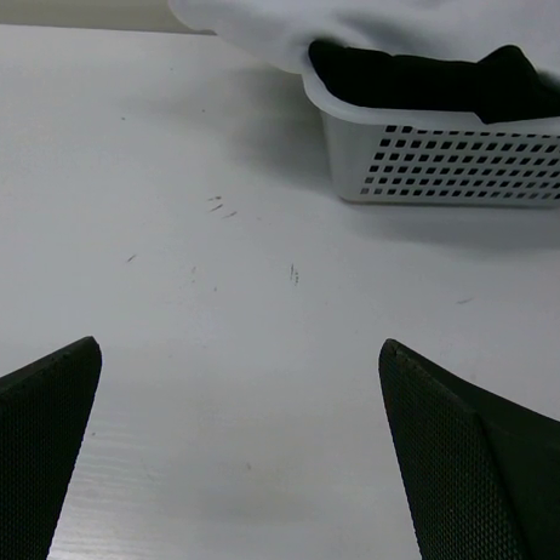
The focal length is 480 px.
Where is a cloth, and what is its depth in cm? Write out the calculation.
Position in the image: (501, 87)
Endpoints: (322, 80), (548, 85)
Apparent size = √((548 - 322)² + (85 - 80)²) = 226 px
Real size ≈ 13.8 cm
Depth = focal length × real size / apparent size = 480 × 13.8 / 226 = 29.3 cm
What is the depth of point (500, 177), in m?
0.354
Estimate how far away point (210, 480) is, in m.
0.250
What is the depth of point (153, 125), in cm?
43.0
